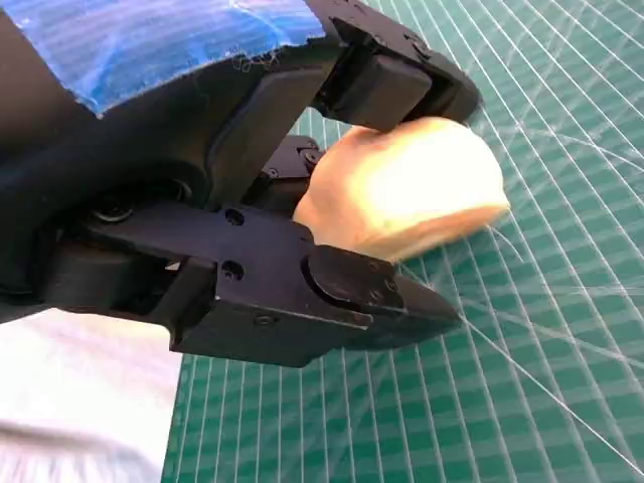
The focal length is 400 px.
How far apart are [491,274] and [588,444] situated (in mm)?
55

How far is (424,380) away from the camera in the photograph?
0.419 feet

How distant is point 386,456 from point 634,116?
146 millimetres

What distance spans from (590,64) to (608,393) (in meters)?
0.133

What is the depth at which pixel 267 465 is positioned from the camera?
138 mm

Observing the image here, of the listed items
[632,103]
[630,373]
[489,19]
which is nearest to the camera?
[630,373]

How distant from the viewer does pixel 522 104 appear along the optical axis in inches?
6.64

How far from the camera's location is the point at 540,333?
0.387 ft

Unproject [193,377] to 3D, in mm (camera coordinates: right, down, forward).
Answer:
(-57, 60, 176)

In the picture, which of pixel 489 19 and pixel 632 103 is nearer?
pixel 632 103

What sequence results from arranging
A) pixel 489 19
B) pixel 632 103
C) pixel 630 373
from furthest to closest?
pixel 489 19 → pixel 632 103 → pixel 630 373

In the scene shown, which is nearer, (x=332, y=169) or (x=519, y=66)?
(x=332, y=169)

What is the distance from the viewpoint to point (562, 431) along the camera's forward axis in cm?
10.3

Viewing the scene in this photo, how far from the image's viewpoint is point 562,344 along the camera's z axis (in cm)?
11.4

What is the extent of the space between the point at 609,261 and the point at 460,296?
0.148ft

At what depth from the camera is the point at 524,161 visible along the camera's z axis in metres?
0.153

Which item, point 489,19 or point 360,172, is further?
point 489,19

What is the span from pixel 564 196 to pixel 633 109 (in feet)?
0.142

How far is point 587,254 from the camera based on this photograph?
124mm

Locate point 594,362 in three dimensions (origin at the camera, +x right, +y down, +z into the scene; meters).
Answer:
(0.075, 0.033, 0.108)

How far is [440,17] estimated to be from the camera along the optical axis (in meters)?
0.234

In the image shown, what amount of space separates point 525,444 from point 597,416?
0.019m

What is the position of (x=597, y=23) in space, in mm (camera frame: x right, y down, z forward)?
(122, -97, 172)
